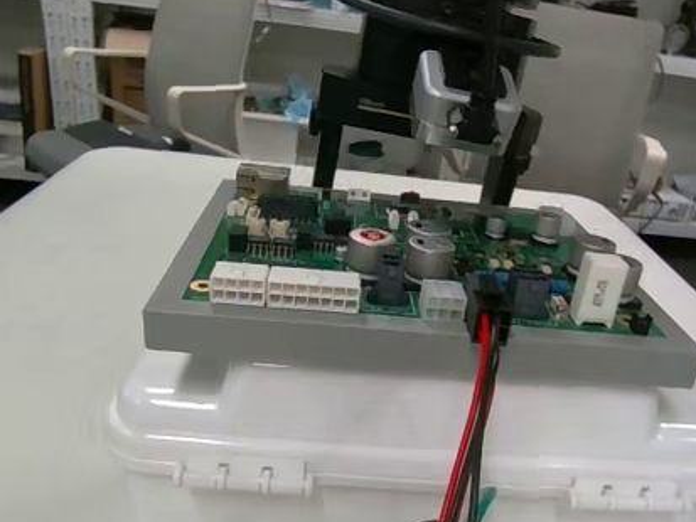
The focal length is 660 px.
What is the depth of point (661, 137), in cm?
290.7
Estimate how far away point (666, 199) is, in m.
2.644
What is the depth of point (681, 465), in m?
0.251
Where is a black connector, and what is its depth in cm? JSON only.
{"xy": [481, 292], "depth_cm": 22.9}
